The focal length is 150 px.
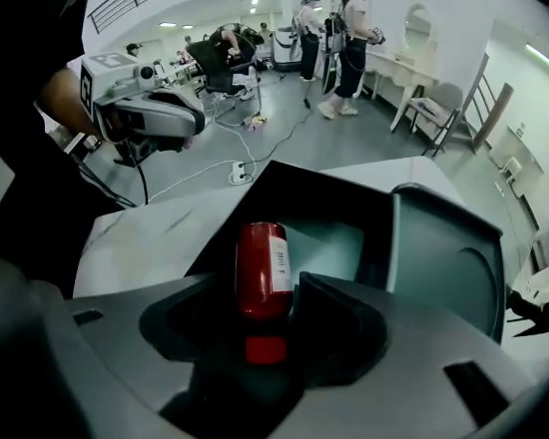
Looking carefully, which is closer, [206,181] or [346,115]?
[206,181]

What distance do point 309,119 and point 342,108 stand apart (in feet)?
1.691

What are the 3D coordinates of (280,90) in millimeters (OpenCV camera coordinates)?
(142, -2139, 2000)

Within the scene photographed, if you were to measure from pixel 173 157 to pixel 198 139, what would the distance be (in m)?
0.358

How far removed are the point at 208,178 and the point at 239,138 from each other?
58.5 cm

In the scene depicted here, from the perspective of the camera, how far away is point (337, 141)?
135.8 cm

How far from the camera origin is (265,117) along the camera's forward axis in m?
1.595

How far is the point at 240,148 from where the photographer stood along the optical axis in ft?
4.424

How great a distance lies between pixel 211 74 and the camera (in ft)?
3.643

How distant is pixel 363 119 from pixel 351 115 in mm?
163

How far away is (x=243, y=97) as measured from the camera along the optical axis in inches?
73.13

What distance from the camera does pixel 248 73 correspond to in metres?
1.182

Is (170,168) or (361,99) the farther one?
(361,99)

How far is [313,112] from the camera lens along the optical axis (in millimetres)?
1620

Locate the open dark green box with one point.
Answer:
[342,238]

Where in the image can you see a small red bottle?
(263, 267)

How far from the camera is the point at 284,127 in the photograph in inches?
58.22

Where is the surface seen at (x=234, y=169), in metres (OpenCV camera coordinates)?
(-0.338, -0.421, 1.192)

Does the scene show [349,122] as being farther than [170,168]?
Yes
